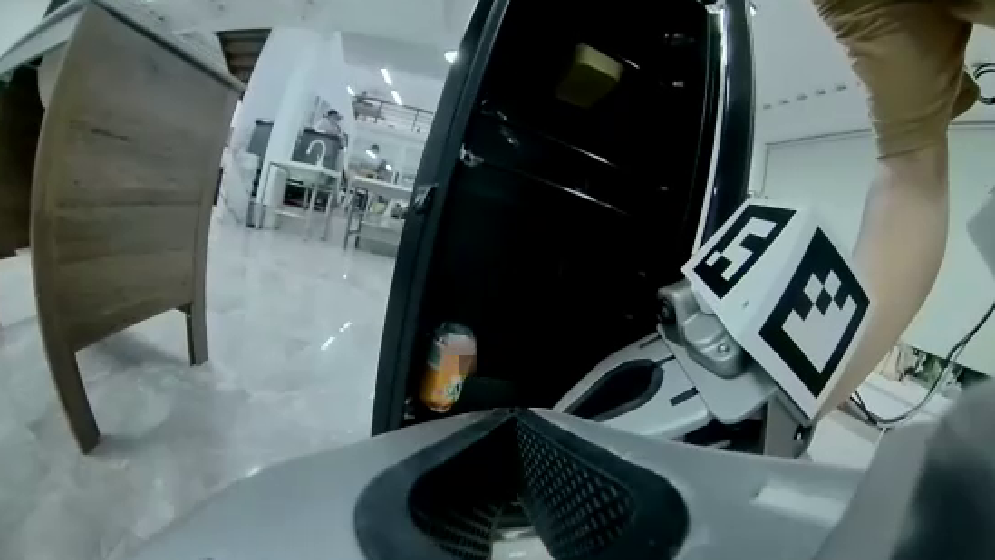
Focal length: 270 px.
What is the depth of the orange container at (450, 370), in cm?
36.0
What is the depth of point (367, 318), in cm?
120.9
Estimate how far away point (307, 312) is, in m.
1.048
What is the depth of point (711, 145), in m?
0.336
